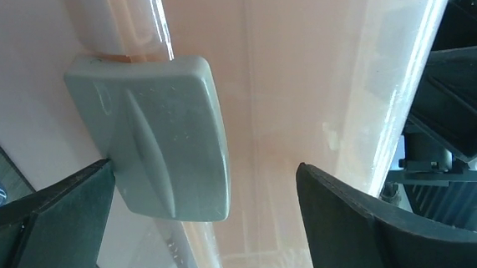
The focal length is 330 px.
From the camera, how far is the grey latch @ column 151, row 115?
around 12.1 centimeters
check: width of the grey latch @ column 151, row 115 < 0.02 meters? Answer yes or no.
no
